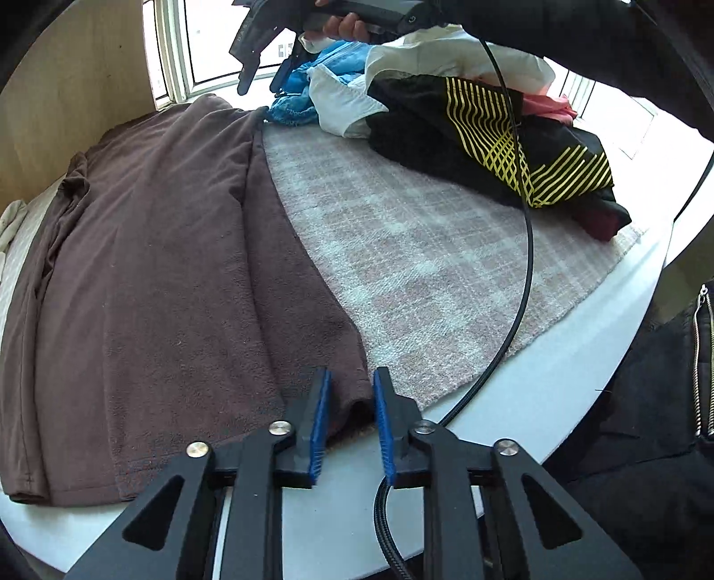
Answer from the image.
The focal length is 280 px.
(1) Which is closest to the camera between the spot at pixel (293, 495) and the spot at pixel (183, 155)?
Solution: spot at pixel (293, 495)
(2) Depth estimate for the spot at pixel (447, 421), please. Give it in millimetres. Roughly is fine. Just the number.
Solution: 124
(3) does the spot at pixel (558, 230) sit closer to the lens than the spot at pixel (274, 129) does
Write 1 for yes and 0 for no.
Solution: 1
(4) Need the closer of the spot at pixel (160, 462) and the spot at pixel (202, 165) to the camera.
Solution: spot at pixel (160, 462)
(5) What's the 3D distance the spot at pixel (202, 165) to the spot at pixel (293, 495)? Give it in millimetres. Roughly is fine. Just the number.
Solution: 278
